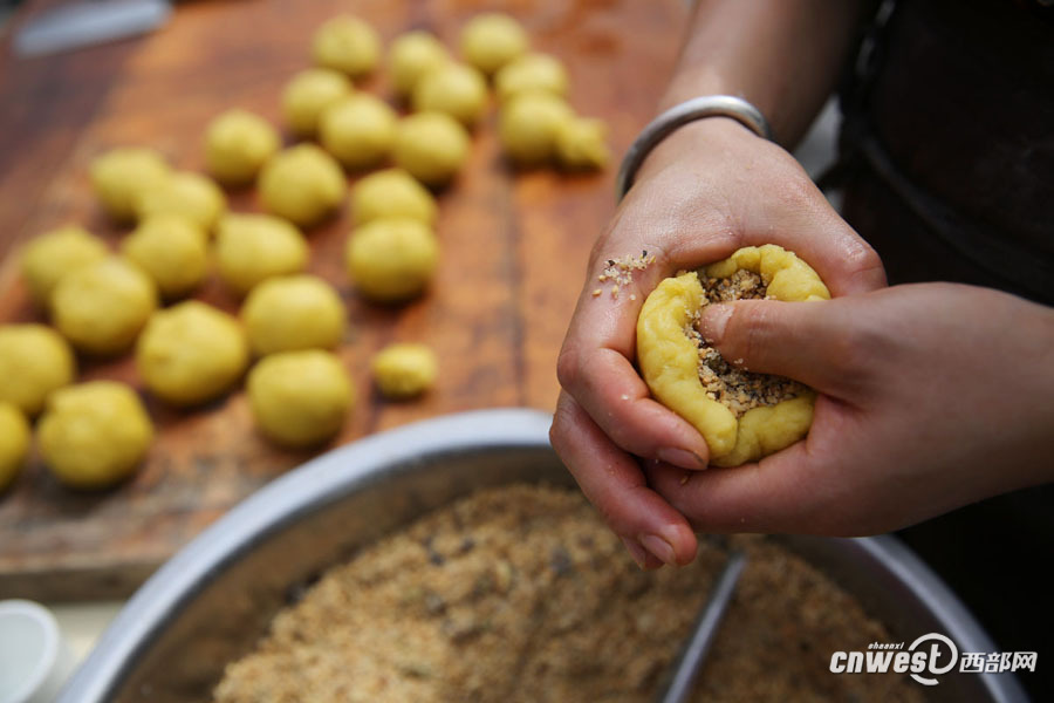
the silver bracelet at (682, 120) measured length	6.0 centimetres
